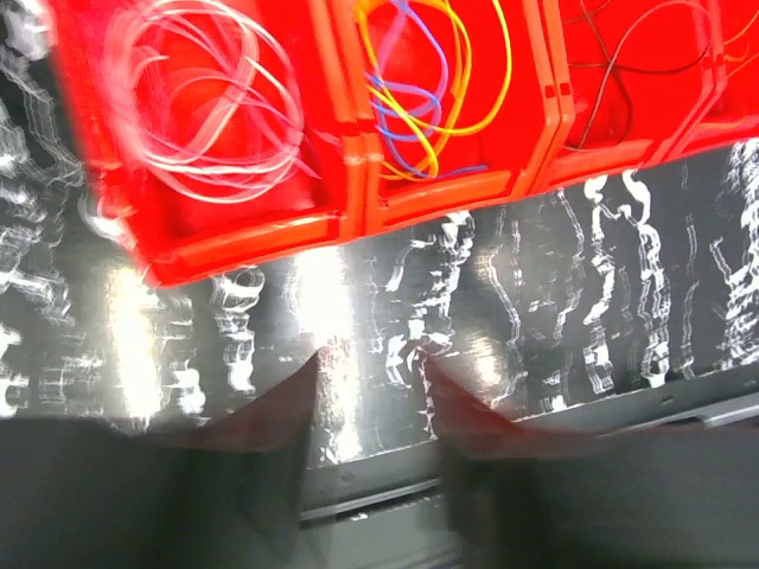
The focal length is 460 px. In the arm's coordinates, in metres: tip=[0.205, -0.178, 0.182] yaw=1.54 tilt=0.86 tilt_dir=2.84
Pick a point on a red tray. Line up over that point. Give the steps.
Red tray: at (187, 240)
Where the gripper would land: (301, 305)
Offset right in the image ~ -0.067 m
Offset up in the image ~ 0.039 m
Image right, in the arm's axes = (cos(yaw), sin(yaw)) = (cos(1.54), sin(1.54)) = (0.031, 1.000)
Image up, in the arm's axes = (-sin(yaw), cos(yaw)) = (-1.000, 0.031)
Move = offset right * image right + offset up * image up = -0.067 * (0.031, 1.000) + 0.039 * (-1.000, 0.031) = (-0.041, -0.066) m
Target = tip + move = (0.205, -0.178) + (-0.041, -0.066) = (0.164, -0.244) m
Length of the move = sqrt((-0.041)**2 + (-0.066)**2) = 0.078 m
Already lined up (within 0.02 m)? 0.078 >= 0.02, so no
